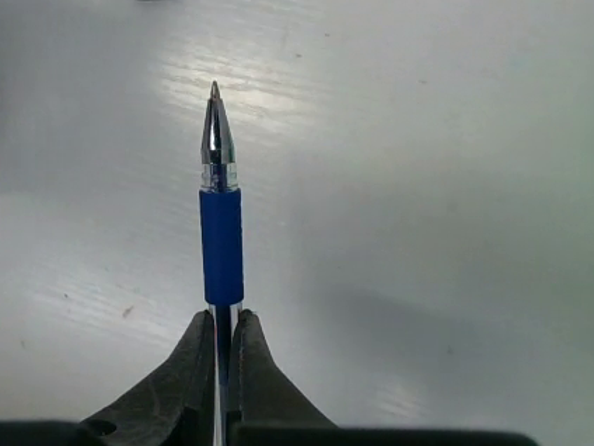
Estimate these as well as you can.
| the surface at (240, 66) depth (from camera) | 232 mm |
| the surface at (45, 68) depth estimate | 238 mm |
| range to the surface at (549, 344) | 237 mm |
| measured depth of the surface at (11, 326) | 254 mm |
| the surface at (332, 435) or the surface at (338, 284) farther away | The surface at (338, 284) |
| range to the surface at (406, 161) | 232 mm |
